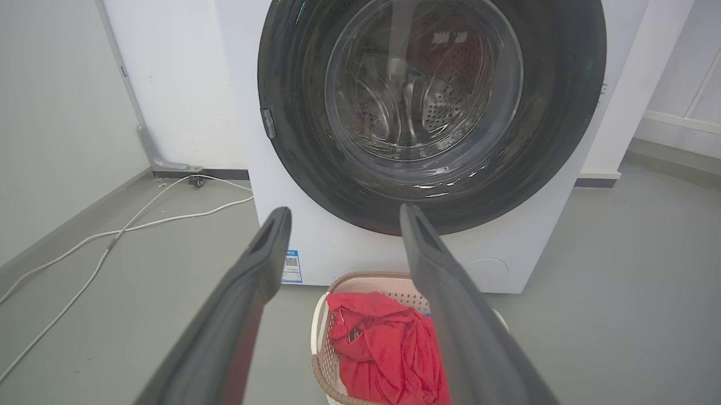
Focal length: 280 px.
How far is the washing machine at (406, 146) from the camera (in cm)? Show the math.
Actual size ≈ 59.7 cm
Endpoints: (244, 146), (590, 146)
Apparent size = 590 − 244 = 346 px
Distance from the camera = focal length × actual size / apparent size = 280 × 59.7 / 346 = 48.3 cm
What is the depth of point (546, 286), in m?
0.705
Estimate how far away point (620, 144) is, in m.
1.030
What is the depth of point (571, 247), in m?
0.824
